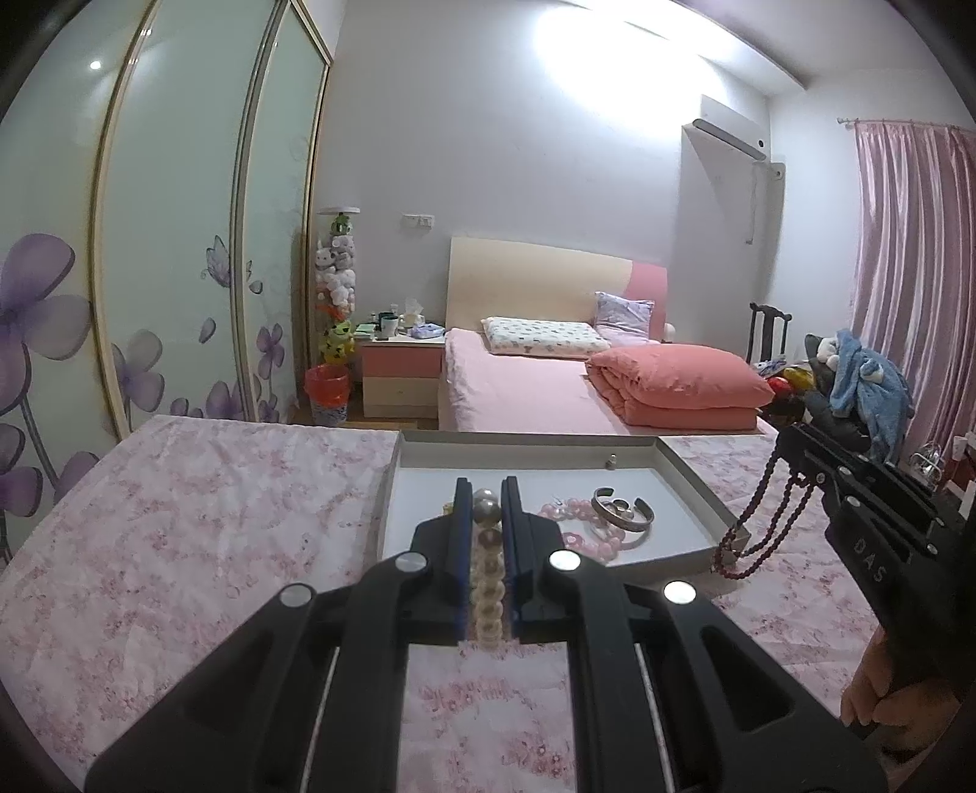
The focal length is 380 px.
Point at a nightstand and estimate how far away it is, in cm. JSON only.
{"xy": [401, 367], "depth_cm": 198.5}
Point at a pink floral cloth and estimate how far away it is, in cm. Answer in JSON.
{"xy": [198, 518], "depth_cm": 26.7}
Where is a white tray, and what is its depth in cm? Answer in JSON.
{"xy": [554, 466], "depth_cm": 43.0}
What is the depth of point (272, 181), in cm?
133.3
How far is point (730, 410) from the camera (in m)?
1.266
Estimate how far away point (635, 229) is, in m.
2.210
